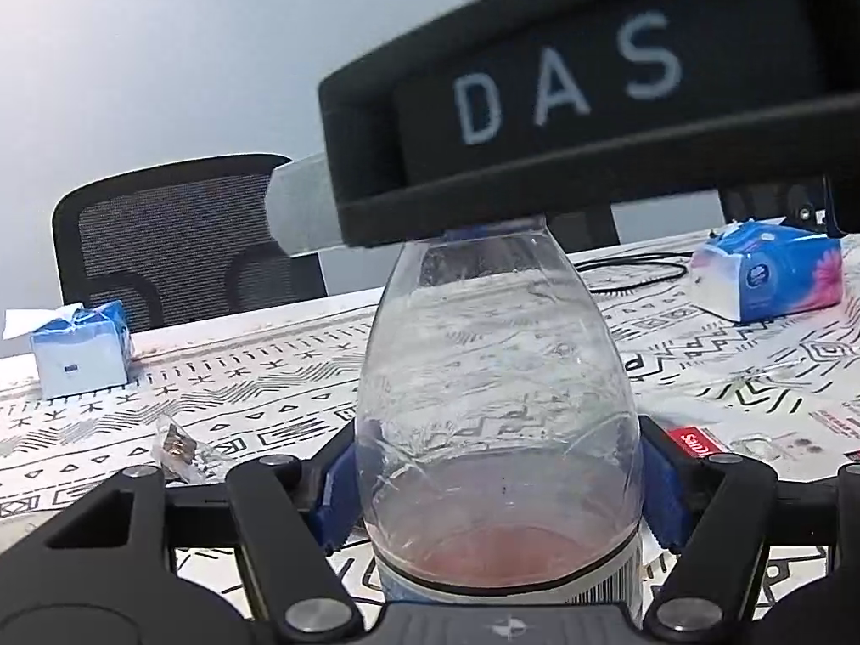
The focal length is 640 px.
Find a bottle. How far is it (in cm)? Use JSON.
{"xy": [498, 443], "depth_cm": 11.0}
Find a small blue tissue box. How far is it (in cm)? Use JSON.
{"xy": [83, 354], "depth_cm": 46.6}
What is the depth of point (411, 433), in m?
0.11
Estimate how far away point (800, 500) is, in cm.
9.2
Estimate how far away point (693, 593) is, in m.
0.07
